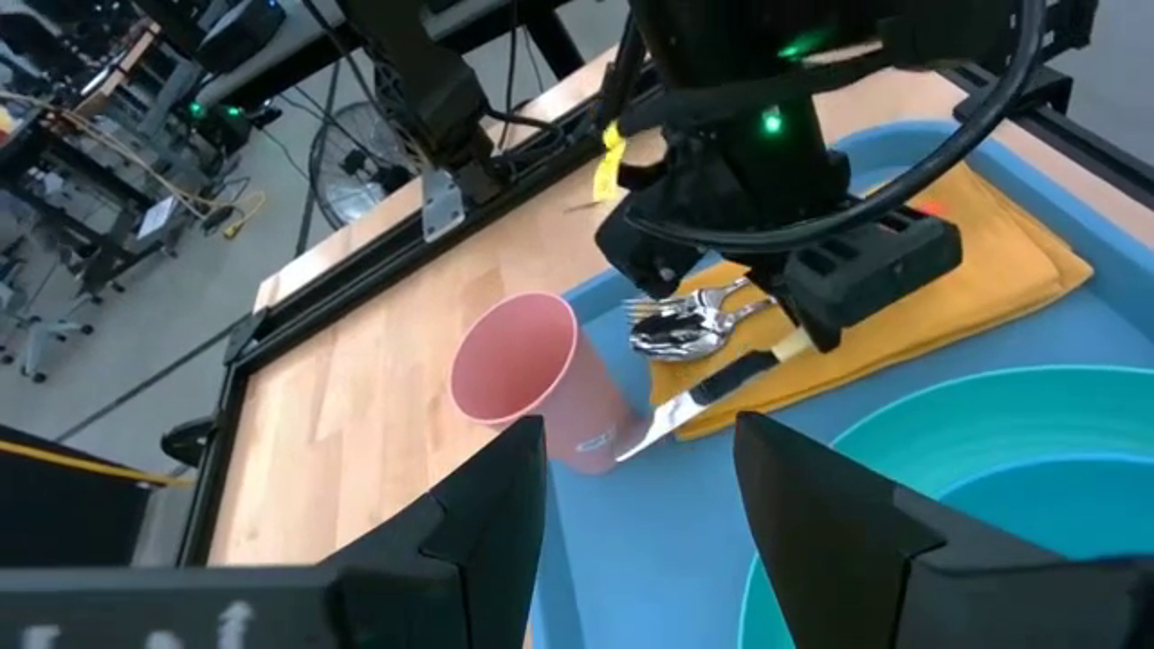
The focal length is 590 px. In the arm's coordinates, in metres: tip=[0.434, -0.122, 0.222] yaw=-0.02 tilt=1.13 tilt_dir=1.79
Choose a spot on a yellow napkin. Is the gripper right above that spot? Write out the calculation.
Yellow napkin: pixel (1019, 269)
Where the gripper would land: below the image
Offset right in the image ≈ 0.142 m
Offset up in the image ≈ 0.162 m
Image right, in the arm's axes = (cos(yaw), sin(yaw)) = (cos(-0.02), sin(-0.02)) = (1.000, -0.020)
Image up, in the arm's axes = (-sin(yaw), cos(yaw)) = (0.020, 1.000)
Move = offset right × image right + offset up × image up = 0.142 × (1.000, -0.020) + 0.162 × (0.020, 1.000) = (0.145, 0.159) m
Target = tip + move = (0.434, -0.122) + (0.145, 0.159) = (0.579, 0.037) m
Distance to move = √(0.145² + 0.159²) = 0.215 m
Lined up (within 0.02 m)? 0.215 ≥ 0.02, so no
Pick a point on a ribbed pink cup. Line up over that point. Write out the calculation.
Ribbed pink cup: pixel (531, 370)
Where the gripper would land: below the image
Offset right in the image ≈ -0.122 m
Offset up in the image ≈ 0.157 m
Image right, in the arm's axes = (cos(yaw), sin(yaw)) = (cos(-0.02), sin(-0.02)) = (1.000, -0.020)
Image up, in the arm's axes = (-sin(yaw), cos(yaw)) = (0.020, 1.000)
Move = offset right × image right + offset up × image up = -0.122 × (1.000, -0.020) + 0.157 × (0.020, 1.000) = (-0.119, 0.159) m
Target = tip + move = (0.434, -0.122) + (-0.119, 0.159) = (0.315, 0.037) m
Distance to move = √((-0.119)² + 0.159²) = 0.199 m
Already lined up (within 0.02 m)? 0.199 ≥ 0.02, so no
